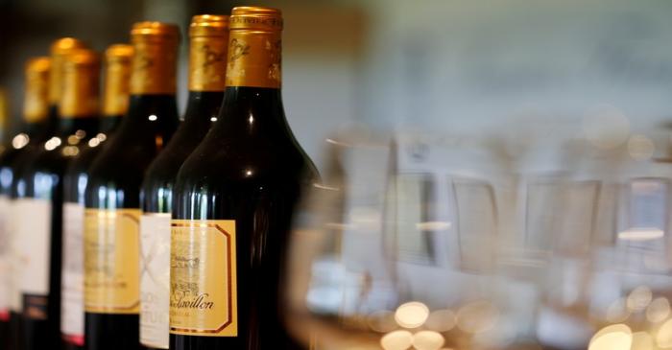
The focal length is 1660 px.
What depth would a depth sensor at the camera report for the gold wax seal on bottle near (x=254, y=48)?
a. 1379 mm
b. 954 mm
b
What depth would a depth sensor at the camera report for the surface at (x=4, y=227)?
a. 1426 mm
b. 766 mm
a
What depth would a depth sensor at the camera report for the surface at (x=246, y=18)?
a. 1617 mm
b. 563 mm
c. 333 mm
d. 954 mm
d
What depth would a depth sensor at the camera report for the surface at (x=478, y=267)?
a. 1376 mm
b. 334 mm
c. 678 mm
c
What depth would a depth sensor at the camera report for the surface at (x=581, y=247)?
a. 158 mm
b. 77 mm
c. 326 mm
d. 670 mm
d
